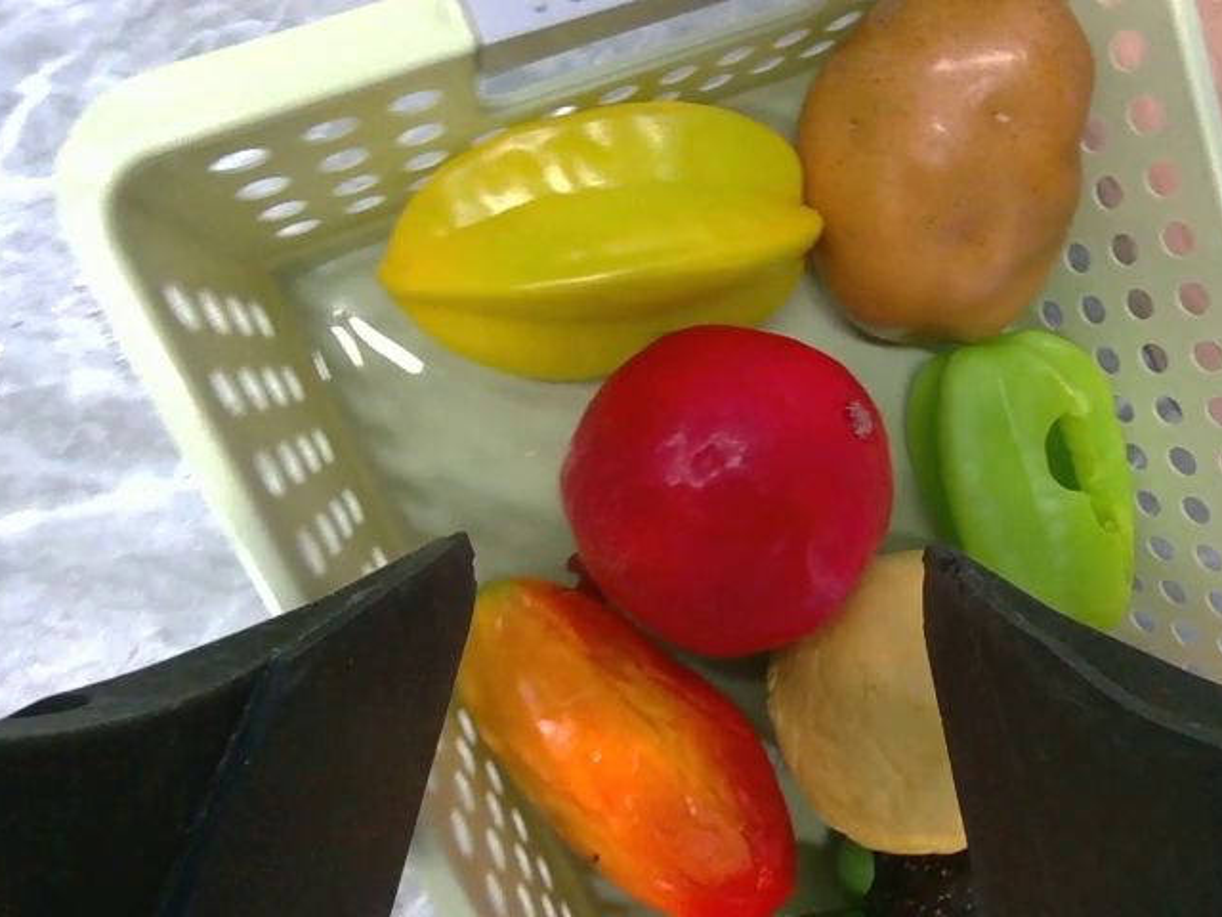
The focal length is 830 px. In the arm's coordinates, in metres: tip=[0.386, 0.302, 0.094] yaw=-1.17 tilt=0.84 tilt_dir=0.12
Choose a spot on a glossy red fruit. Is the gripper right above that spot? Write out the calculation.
Glossy red fruit: pixel (728, 476)
Spot straight below the gripper: (673, 545)
Error right in the picture ≈ 0.010 m
Error up in the picture ≈ 0.013 m
Picture right, in the arm's axes = (cos(yaw), sin(yaw)) = (cos(-1.17), sin(-1.17)) = (0.390, -0.921)
Picture up, in the arm's axes = (-sin(yaw), cos(yaw)) = (0.921, 0.390)
Move = error right · picture right + error up · picture up = 0.010 · (0.390, -0.921) + 0.013 · (0.921, 0.390) = (0.016, -0.004) m
New position = tip + move = (0.386, 0.302) + (0.016, -0.004) = (0.402, 0.298) m
Distance to move = √(0.016² + (-0.004)²) = 0.016 m
Lined up (within 0.02 m)? 0.016 < 0.02, so yes
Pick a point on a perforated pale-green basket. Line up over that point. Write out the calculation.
Perforated pale-green basket: pixel (245, 163)
Spot straight below the gripper: (673, 545)
Error right in the picture ≈ -0.072 m
Error up in the picture ≈ 0.066 m
Picture right, in the arm's axes = (cos(yaw), sin(yaw)) = (cos(-1.17), sin(-1.17)) = (0.390, -0.921)
Picture up, in the arm's axes = (-sin(yaw), cos(yaw)) = (0.921, 0.390)
Move = error right · picture right + error up · picture up = -0.072 · (0.390, -0.921) + 0.066 · (0.921, 0.390) = (0.033, 0.092) m
New position = tip + move = (0.386, 0.302) + (0.033, 0.092) = (0.419, 0.394) m
Distance to move = √(0.033² + 0.092²) = 0.098 m
Already lined up (within 0.02 m)? 0.098 ≥ 0.02, so no
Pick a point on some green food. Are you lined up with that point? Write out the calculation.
Green food: pixel (1014, 440)
Spot straight below the gripper: (673, 545)
Error right in the picture ≈ 0.095 m
Error up in the picture ≈ 0.017 m
Picture right, in the arm's axes = (cos(yaw), sin(yaw)) = (cos(-1.17), sin(-1.17)) = (0.390, -0.921)
Picture up, in the arm's axes = (-sin(yaw), cos(yaw)) = (0.921, 0.390)
Move = error right · picture right + error up · picture up = 0.095 · (0.390, -0.921) + 0.017 · (0.921, 0.390) = (0.053, -0.081) m
New position = tip + move = (0.386, 0.302) + (0.053, -0.081) = (0.439, 0.221) m
Distance to move = √(0.053² + (-0.081)²) = 0.097 m
Lined up (within 0.02 m)? 0.097 ≥ 0.02, so no
